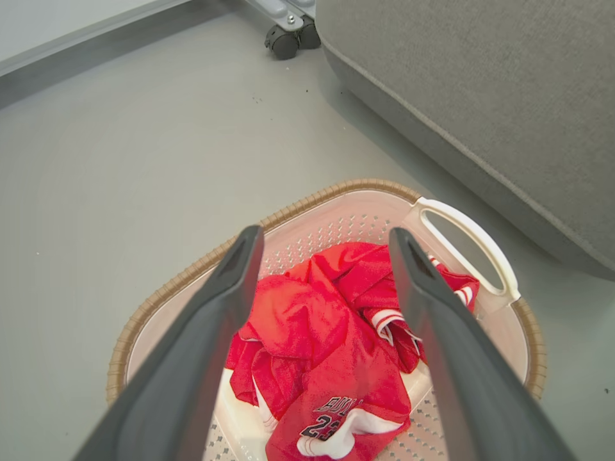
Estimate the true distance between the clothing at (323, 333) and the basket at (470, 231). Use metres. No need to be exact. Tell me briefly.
~0.16 m
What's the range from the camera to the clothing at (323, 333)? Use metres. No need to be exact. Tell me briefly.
It's 0.30 m away.
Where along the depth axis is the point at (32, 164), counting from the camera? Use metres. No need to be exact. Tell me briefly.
I'd say 0.48 m.
